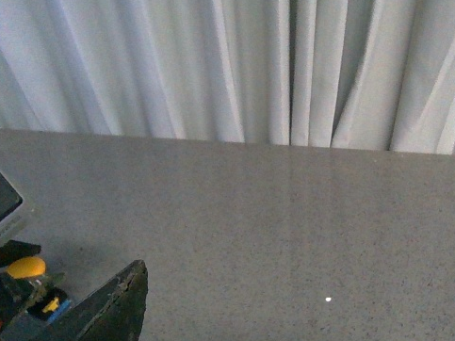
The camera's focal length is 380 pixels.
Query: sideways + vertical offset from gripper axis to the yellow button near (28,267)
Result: left 22.1 cm and down 15.1 cm
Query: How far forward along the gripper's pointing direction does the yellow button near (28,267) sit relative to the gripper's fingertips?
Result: around 17.0 cm
